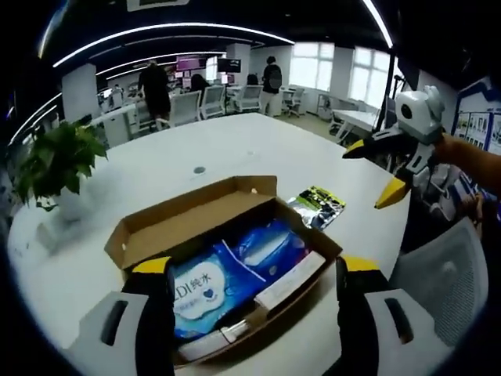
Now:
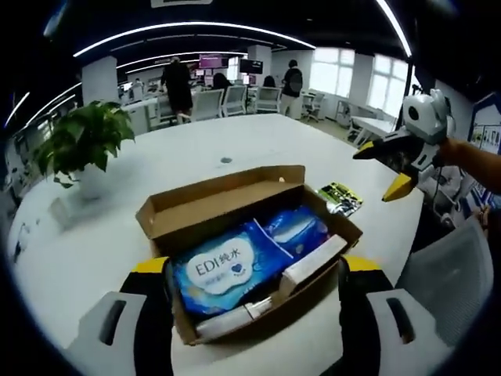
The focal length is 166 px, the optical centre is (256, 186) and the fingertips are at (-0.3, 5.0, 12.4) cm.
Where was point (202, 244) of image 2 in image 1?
[173, 269]
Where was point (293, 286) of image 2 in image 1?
[267, 311]
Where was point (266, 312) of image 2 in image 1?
[243, 337]
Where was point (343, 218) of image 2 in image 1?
[321, 232]
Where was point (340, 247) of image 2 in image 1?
[317, 266]
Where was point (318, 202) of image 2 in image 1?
[293, 215]
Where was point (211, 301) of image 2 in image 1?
[188, 325]
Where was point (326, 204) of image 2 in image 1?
[301, 217]
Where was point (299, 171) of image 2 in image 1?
[271, 181]
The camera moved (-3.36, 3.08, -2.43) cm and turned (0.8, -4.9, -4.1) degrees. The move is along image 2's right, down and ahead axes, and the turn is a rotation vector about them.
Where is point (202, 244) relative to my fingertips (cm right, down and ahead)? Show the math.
In image 1: (173, 269)
Lens distortion: too large to triangulate
Depth by eye ≈ 24.5 cm
Right of the camera ≈ -8.7 cm
Down from the camera ≈ 9.4 cm
From the fingertips = (right, down, depth) − fingertips = (-8.7, 9.4, 24.5) − (-0.3, 5.0, 12.4) = (-8.4, 4.4, 12.1) cm
Would closing now pinch that exact spot? no
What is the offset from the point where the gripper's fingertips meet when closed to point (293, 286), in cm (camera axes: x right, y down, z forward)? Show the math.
In image 1: (267, 311)
Lens distortion: too large to triangulate
Depth by eye ≈ 18.8 cm
Right of the camera ≈ 5.0 cm
Down from the camera ≈ 13.3 cm
From the fingertips = (right, down, depth) − fingertips = (5.0, 13.3, 18.8) − (-0.3, 5.0, 12.4) = (5.3, 8.3, 6.4) cm
Would closing now pinch that exact spot? no
